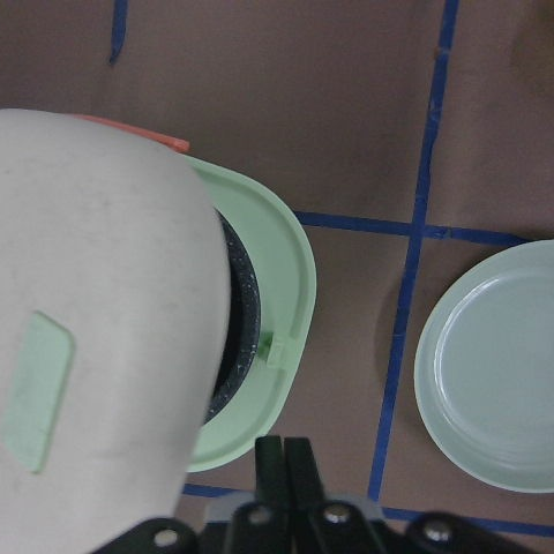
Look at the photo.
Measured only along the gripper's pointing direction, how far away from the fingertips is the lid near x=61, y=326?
1.8 cm in the pointing direction.

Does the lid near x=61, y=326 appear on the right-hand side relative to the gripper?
Nope.

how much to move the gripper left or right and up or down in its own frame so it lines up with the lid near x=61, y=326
It's 7.1 cm to the left and 4.1 cm up in the gripper's frame.

